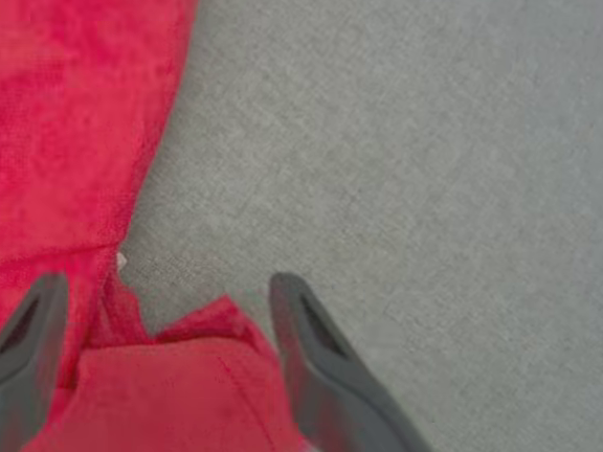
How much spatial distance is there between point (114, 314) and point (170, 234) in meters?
0.039

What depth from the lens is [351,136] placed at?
237mm

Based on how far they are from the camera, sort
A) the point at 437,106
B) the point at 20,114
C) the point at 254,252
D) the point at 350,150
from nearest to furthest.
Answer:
the point at 20,114 < the point at 254,252 < the point at 350,150 < the point at 437,106

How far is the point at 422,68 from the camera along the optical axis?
0.848ft

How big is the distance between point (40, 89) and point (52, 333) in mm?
118

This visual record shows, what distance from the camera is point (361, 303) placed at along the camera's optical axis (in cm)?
23.1

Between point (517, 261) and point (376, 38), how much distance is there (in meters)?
0.122

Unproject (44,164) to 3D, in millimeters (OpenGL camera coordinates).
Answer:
(-88, 22, -165)

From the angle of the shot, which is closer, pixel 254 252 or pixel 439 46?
pixel 254 252

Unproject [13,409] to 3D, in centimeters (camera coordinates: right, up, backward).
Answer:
(-4.3, -2.8, -6.9)

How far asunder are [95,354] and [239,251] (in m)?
0.072

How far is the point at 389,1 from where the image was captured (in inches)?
10.09

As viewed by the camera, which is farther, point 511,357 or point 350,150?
point 511,357

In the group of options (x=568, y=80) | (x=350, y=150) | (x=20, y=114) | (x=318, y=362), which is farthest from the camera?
(x=568, y=80)

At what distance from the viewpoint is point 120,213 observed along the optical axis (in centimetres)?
17.1

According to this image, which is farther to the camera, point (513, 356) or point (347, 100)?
point (513, 356)

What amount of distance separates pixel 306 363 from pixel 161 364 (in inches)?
4.10

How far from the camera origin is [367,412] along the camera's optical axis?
0.077m

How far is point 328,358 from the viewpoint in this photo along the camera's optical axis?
87 millimetres

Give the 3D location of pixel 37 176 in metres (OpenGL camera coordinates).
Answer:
(-0.090, 0.018, -0.163)

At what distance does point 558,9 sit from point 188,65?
20.5 cm

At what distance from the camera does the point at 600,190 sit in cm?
29.9

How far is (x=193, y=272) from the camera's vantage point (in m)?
0.201
